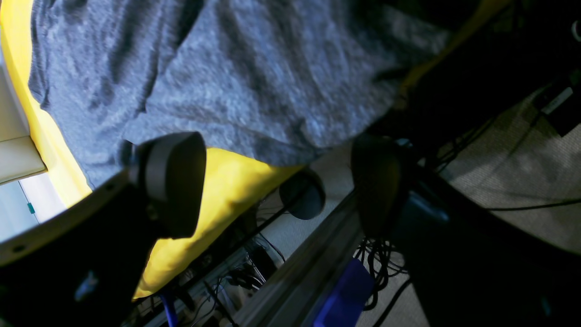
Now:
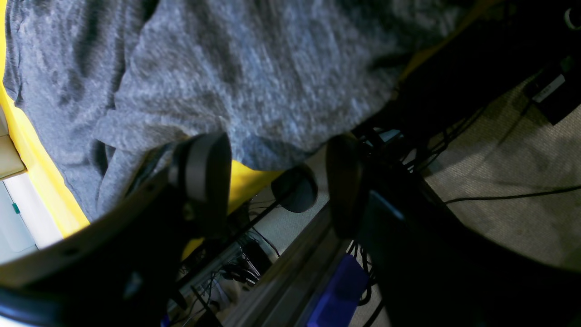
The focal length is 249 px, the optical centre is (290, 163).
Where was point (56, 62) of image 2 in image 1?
[88, 69]
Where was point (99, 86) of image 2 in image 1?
[128, 92]
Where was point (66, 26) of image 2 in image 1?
[100, 37]
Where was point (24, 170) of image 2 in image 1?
[44, 170]
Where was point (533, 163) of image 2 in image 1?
[544, 175]
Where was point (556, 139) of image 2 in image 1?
[565, 150]
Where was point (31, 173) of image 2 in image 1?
[51, 173]
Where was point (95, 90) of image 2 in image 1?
[124, 95]
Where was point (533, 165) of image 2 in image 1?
[544, 177]
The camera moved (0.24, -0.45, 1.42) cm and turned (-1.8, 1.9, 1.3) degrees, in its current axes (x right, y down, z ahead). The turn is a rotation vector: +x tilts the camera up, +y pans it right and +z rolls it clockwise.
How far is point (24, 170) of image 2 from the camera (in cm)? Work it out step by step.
Same point in image 1: (44, 170)
Lens distortion: small
Without the rotation = (44, 170) rotated by (1.8, -1.9, -1.3) degrees = (27, 168)
Disparity in x = 27 − 24 = 3 px, too small to triangulate
Estimated depth ≈ 56.9 cm
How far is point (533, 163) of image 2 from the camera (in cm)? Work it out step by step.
Same point in image 1: (544, 175)
Lens distortion: small
Without the rotation = (544, 175) rotated by (1.8, -1.9, -1.3) degrees = (528, 161)
Disparity in x = 528 − 533 = -5 px, too small to triangulate
Estimated depth ≈ 61.6 cm
